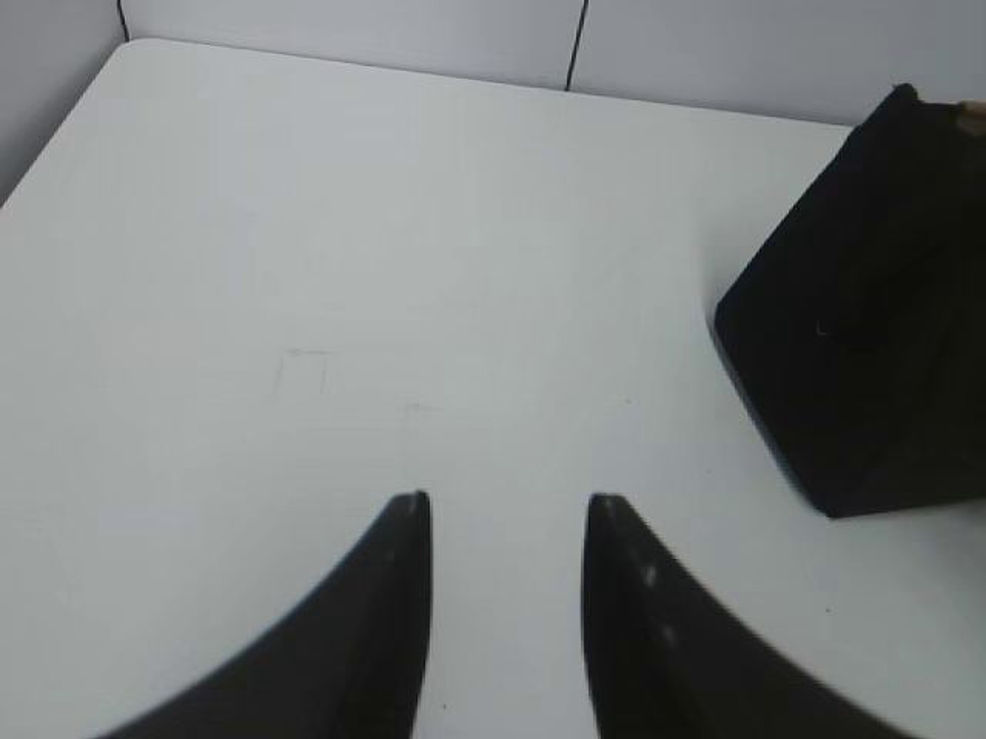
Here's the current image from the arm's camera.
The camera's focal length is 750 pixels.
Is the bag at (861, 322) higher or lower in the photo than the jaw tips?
higher

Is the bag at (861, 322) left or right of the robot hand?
right

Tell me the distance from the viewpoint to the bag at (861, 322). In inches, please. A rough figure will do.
15 inches

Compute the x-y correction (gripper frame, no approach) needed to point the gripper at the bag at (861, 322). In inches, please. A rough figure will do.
7 inches to the right, 2 inches down

